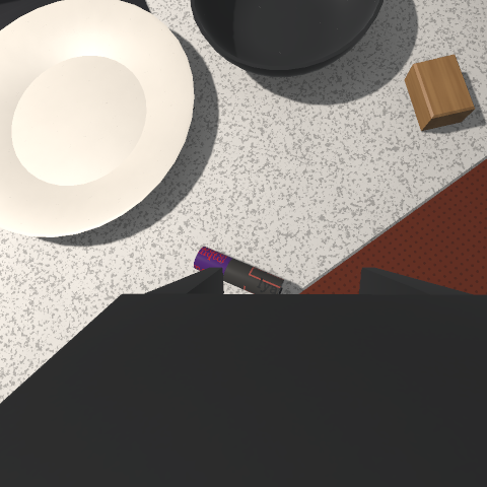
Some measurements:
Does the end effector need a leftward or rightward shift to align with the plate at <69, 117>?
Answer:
left
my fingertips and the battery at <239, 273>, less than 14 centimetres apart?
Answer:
yes
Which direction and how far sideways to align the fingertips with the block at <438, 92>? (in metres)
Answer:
right: 0.113 metres
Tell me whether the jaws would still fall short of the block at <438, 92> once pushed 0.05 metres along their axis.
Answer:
yes
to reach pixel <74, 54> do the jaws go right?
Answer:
no
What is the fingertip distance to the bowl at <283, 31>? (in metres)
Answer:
roughly 0.227 metres
